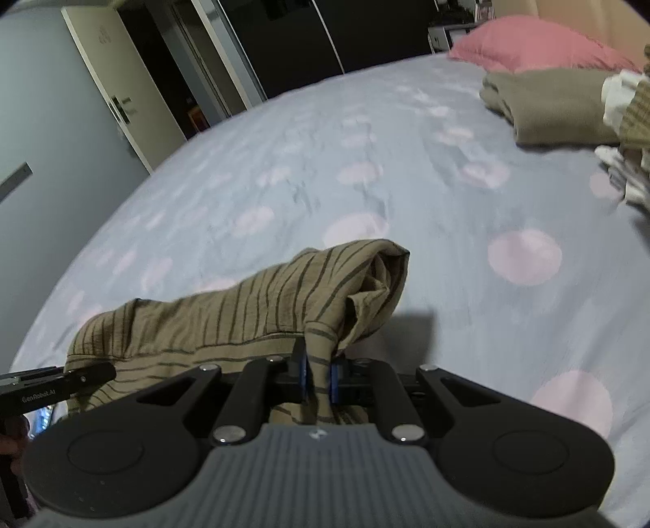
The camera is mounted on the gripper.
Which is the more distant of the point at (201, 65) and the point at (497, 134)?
point at (201, 65)

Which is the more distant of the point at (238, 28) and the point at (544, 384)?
point at (238, 28)

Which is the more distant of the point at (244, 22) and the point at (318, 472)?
point at (244, 22)

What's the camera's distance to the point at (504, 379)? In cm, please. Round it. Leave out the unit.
16

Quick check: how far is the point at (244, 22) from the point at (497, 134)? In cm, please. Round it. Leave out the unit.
230

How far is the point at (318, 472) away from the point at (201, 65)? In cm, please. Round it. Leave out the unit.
378

